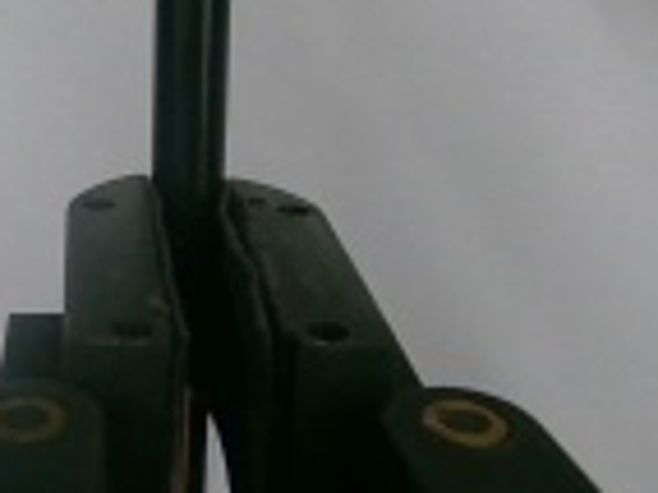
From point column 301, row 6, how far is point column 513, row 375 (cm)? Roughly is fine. 9 cm
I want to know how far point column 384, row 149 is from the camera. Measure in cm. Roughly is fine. 21 cm
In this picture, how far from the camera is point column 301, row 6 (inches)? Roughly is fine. 8 in
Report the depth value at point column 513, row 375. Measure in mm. 218 mm
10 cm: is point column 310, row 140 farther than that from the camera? yes
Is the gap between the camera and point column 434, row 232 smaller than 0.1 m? no
